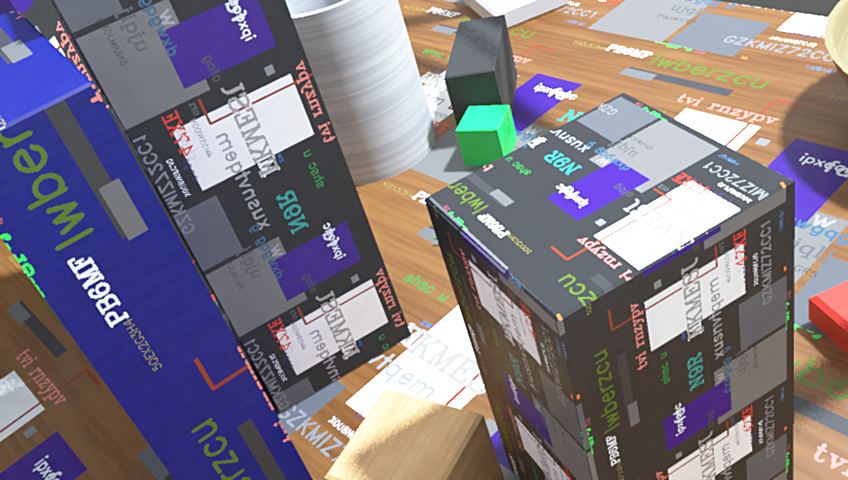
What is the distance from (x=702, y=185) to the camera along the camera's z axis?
217 millimetres

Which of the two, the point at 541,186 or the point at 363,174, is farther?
the point at 363,174

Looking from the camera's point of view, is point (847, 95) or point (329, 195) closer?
point (329, 195)

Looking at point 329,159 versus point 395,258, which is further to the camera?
point 395,258

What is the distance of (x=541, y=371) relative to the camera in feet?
0.735

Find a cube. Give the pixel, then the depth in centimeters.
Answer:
(486, 134), 46.3 centimeters

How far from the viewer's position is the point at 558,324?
7.69 inches

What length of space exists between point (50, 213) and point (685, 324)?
0.551 ft

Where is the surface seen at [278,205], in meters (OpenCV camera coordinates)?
(-0.054, -0.013, 0.325)

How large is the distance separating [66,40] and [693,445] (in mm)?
288

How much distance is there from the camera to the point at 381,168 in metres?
0.489

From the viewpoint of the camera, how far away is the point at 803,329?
0.336 m

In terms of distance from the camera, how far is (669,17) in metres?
0.555

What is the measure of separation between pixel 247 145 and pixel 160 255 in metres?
0.067

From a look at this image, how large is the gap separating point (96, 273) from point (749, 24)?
0.423 m

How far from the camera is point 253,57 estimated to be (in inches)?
11.60

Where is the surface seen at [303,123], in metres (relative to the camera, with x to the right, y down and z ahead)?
(-0.044, -0.042, 0.315)

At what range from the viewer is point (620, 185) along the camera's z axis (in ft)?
0.741
